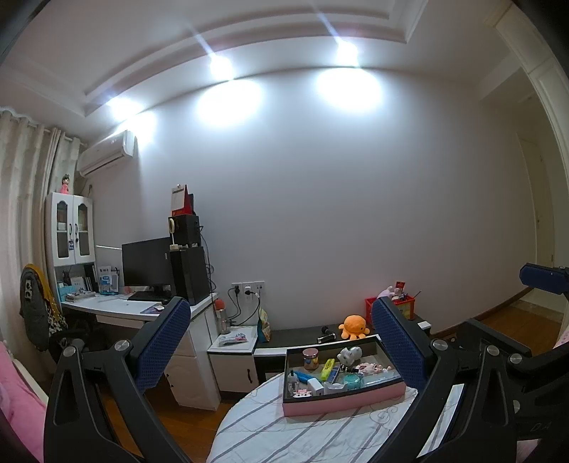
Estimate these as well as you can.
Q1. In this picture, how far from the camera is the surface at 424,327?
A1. 3.5 ft

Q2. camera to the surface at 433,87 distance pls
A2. 4.7 ft

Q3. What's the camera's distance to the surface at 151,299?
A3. 4.5 ft

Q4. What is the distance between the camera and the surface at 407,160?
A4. 4.8 ft

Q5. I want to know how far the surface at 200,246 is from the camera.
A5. 4.8 ft

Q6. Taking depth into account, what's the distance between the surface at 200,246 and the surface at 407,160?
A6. 5.6 ft

